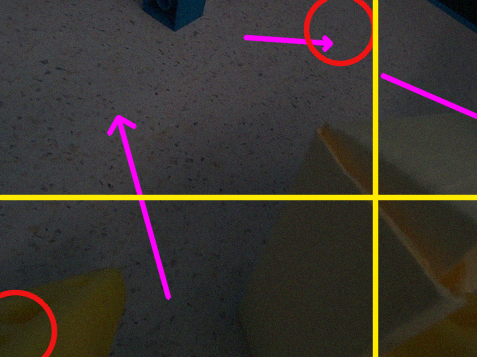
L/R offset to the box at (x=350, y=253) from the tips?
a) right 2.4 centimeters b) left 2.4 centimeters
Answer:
a
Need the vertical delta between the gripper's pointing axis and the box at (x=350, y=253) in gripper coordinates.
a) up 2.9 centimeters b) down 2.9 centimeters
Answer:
a
